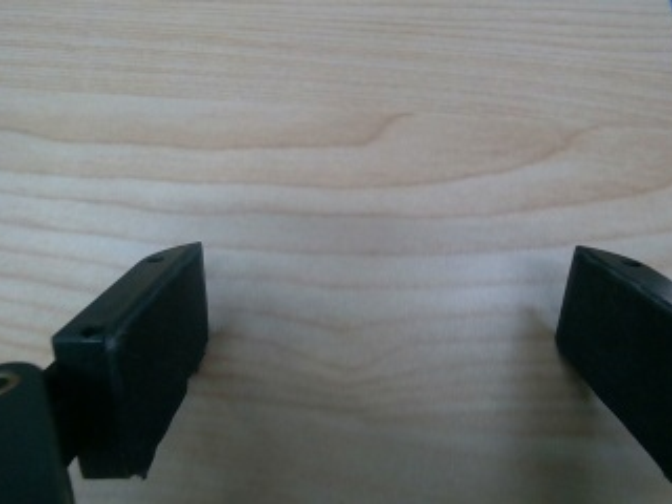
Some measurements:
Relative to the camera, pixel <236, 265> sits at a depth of 11.1 cm.
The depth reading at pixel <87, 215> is 11.8 cm.
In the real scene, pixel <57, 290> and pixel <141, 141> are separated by 4.7 cm, point to point.
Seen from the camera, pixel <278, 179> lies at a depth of 12.2 cm.
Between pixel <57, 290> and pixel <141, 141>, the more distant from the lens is pixel <141, 141>.
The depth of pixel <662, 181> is 12.2 cm.
